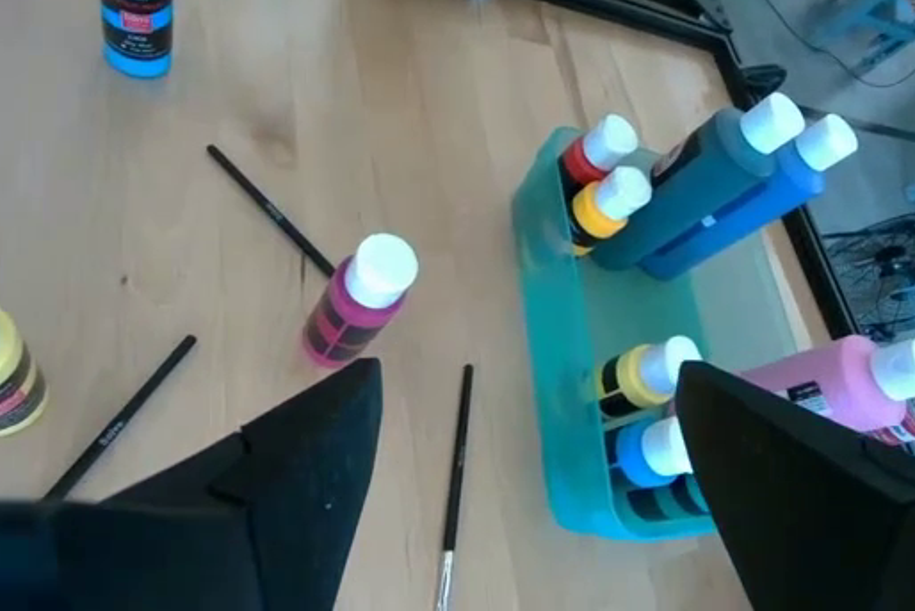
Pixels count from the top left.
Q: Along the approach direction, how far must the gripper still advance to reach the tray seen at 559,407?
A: 19.5 centimeters in the pointing direction.
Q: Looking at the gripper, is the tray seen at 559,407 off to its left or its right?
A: Going by the photo, right.
